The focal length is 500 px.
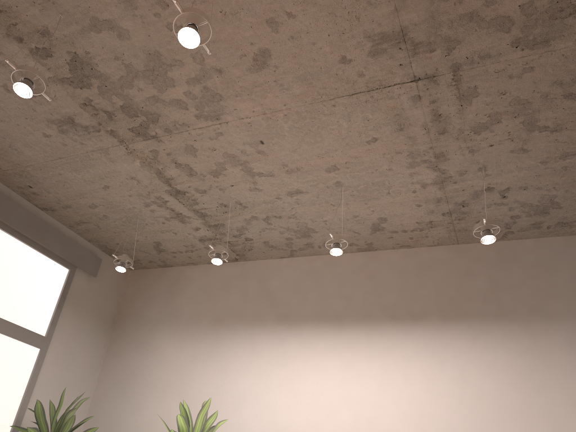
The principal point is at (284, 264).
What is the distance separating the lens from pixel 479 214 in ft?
10.4

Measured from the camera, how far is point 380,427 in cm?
318

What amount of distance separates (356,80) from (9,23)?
1641 millimetres

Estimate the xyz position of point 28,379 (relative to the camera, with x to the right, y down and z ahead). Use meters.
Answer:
(-1.93, 0.87, 3.74)

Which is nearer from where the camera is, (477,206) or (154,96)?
(154,96)

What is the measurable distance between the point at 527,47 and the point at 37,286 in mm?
3601

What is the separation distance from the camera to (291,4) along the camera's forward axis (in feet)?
6.65

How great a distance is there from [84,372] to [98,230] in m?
1.21

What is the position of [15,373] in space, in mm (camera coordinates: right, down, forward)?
(-1977, 801, 3649)

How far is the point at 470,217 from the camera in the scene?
3.22m

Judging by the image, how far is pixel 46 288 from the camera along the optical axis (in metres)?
3.93

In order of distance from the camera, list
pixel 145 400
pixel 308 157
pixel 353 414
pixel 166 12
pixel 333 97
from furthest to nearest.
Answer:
pixel 145 400 > pixel 353 414 > pixel 308 157 > pixel 333 97 > pixel 166 12

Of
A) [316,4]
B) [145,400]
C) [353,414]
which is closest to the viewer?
[316,4]

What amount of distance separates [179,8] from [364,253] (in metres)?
2.50

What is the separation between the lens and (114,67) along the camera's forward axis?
2.47 metres

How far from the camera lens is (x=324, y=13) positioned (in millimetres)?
2041

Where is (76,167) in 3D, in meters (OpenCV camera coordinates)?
(-1.39, -0.65, 3.33)

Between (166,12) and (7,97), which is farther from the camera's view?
(7,97)

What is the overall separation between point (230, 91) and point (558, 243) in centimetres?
231

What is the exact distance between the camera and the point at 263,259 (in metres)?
4.19

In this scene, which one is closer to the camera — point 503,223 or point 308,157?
point 308,157

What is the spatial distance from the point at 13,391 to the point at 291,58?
10.1ft

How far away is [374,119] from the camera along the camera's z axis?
2.54 meters
